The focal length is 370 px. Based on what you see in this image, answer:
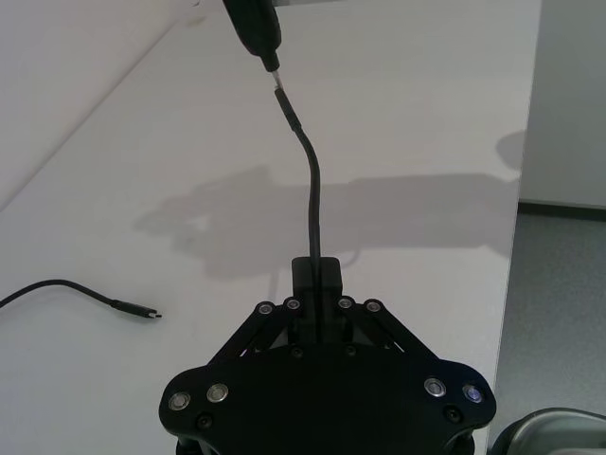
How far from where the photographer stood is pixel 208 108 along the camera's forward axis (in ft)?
1.603

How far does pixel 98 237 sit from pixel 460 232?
0.326 meters

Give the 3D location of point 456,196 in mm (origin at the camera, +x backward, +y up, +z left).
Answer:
(-310, 27, -129)

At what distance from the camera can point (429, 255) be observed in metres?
0.280

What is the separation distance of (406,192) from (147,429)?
0.868 feet

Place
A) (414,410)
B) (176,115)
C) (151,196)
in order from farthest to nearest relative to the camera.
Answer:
(176,115), (151,196), (414,410)

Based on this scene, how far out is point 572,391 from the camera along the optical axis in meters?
0.893

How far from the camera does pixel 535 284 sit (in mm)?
1085

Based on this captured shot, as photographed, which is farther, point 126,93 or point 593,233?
point 593,233

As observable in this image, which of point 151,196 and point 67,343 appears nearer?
point 67,343

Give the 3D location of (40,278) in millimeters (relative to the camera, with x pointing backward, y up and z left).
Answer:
(-334, -44, 237)

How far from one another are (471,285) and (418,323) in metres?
0.048

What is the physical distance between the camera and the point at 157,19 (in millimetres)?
620

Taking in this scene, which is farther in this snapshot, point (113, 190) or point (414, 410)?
point (113, 190)

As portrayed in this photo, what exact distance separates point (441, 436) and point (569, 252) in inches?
51.96

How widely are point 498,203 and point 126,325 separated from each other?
0.313 meters

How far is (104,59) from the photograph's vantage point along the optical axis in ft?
1.760

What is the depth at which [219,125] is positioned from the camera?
0.457 meters

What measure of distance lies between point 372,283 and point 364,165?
0.129 meters

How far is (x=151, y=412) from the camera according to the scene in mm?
248

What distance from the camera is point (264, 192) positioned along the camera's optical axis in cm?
36.2

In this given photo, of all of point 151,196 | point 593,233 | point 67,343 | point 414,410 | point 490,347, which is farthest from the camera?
point 593,233

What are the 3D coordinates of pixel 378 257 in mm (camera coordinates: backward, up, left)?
(-287, -22, -58)
